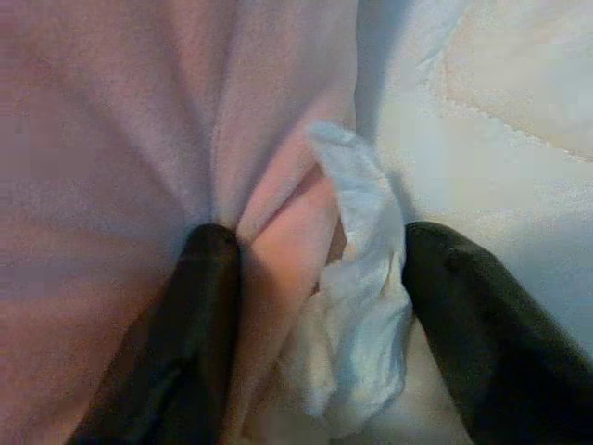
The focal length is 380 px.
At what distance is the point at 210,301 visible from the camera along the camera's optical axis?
0.219 ft

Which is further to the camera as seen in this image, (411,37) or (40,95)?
(411,37)

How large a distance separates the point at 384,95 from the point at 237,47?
0.05 m

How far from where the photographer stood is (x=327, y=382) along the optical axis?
7.9 cm

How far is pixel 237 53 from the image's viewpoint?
0.08 metres

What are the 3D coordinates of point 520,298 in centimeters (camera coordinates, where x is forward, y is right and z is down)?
(6.3, 3.7, 1.3)

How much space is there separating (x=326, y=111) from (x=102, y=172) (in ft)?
0.17

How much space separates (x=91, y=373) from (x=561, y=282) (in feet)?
0.35

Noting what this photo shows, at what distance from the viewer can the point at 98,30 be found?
6.7 cm

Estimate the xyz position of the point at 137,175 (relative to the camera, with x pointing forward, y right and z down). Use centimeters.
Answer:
(8.2, -3.5, -0.9)

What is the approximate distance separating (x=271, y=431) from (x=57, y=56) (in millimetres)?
83

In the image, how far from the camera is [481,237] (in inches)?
3.79

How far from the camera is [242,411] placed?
7.8cm

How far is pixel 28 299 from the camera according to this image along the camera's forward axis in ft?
0.24

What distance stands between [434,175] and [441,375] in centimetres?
5.1

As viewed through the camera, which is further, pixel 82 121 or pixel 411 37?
pixel 411 37

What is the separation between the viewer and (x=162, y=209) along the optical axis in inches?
3.40

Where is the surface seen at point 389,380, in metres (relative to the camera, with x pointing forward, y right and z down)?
(0.083, 0.020, 0.036)

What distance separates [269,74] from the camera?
0.08 meters

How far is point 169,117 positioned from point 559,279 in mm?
97
